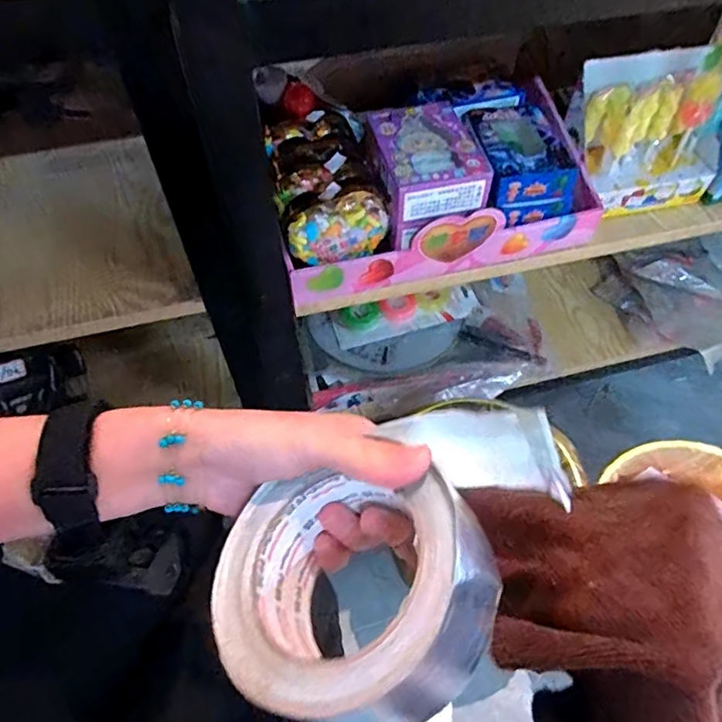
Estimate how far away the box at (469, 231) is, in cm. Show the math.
Edge pixels: (296, 309), (561, 120)
True span ≈ 32.7 cm
Apparent span = √((561 − 296)² + (309 − 120)²) = 325 px
Focal length ≈ 550 px
Depth = focal length × true span ÷ apparent span = 550 × 32.7 ÷ 325 = 55.3 cm
